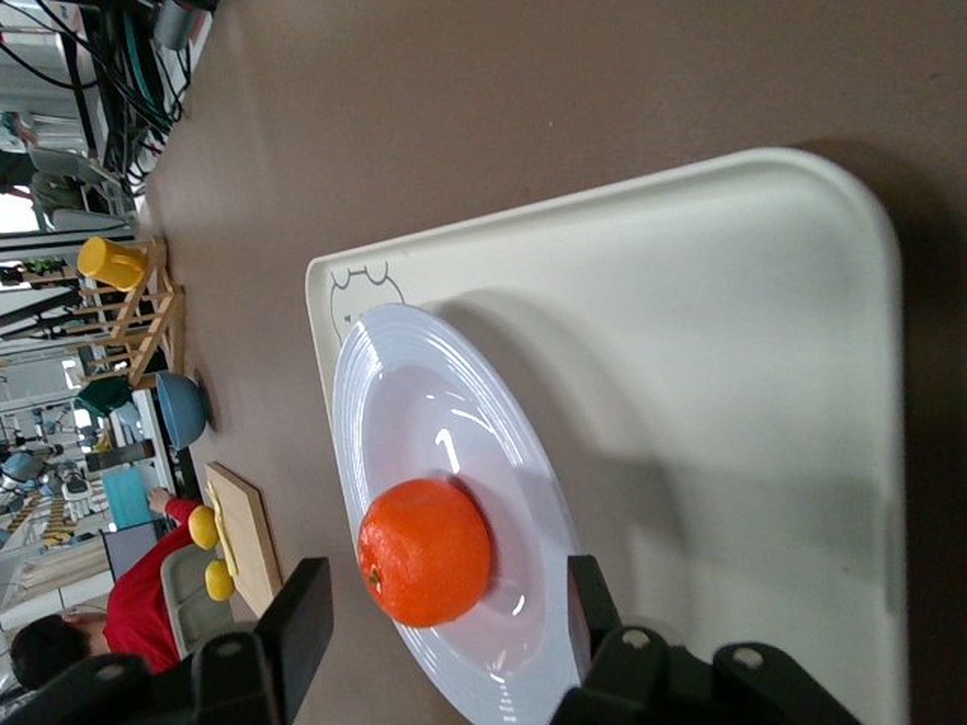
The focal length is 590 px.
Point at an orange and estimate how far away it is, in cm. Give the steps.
Position in the image: (425, 539)
Opposite edges: (402, 484), (447, 620)
Apparent span = √((447 − 402)² + (620 − 484)²) = 143 px
Actual span ≈ 7.2 cm
Depth = focal length × actual span / apparent span = 590 × 7.2 / 143 = 29.7 cm
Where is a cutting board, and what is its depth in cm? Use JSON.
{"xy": [244, 509], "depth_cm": 83.0}
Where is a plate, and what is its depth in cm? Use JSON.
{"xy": [420, 407], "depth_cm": 34.6}
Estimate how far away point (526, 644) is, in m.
0.30
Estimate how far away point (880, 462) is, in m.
0.15
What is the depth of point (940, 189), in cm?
13.1
